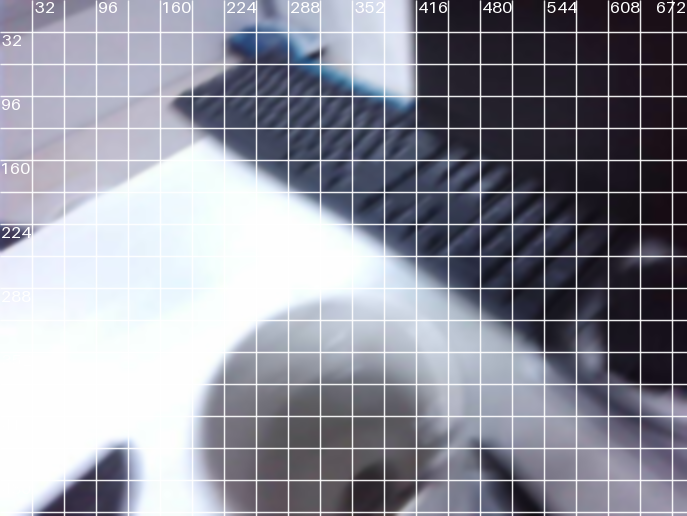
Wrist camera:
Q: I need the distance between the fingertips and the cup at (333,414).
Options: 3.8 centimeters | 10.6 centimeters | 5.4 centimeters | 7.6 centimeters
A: 10.6 centimeters
